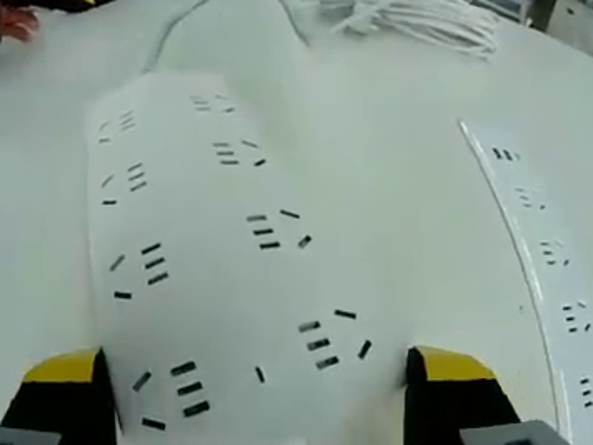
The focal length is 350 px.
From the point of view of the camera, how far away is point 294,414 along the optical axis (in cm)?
9.8

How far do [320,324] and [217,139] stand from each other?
4.01 inches

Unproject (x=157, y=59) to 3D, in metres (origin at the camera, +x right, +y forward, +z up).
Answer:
(-0.118, 0.264, 0.142)

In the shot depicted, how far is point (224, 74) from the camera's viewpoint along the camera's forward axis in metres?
0.249

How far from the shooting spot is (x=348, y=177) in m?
0.188

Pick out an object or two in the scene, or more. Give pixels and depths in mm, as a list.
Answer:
- wide white power strip [210,255]: 124 mm

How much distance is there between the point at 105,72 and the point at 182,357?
0.258 m

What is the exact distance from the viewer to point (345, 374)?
4.41 inches

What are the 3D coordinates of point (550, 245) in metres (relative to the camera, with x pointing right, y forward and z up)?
(0.154, 0.171, -0.016)

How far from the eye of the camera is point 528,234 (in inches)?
6.90

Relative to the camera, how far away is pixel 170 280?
117 millimetres

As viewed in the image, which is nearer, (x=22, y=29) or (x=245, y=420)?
(x=245, y=420)

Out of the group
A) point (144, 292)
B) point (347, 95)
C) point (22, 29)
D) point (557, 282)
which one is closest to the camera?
point (144, 292)

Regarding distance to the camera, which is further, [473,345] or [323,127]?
[323,127]

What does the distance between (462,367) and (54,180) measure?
215 millimetres

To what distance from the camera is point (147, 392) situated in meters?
0.091

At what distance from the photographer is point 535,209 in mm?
189

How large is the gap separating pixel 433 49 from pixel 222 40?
0.736 feet
